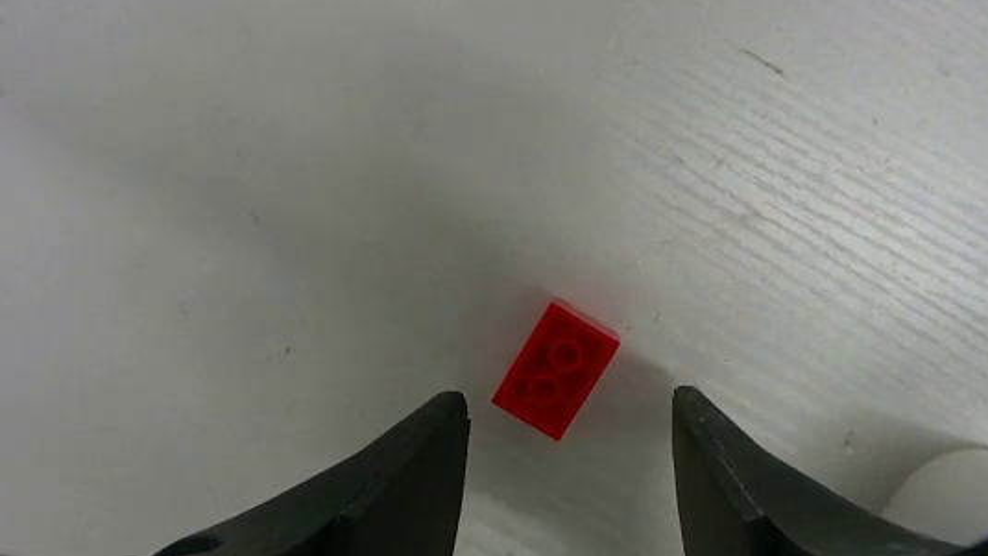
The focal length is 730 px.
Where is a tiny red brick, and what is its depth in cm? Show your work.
Position in the image: (567, 351)
Opposite edges: (525, 422), (588, 318)
Span in pixels = sqrt((588 - 525)**2 + (422 - 318)**2) = 122 px
Physical span ~ 2.6 cm
Depth = focal length * physical span / span in pixels = 730 * 2.6 / 122 = 15.6 cm
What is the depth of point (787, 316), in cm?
15.2
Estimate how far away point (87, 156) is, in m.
0.147
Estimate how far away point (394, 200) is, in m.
0.148
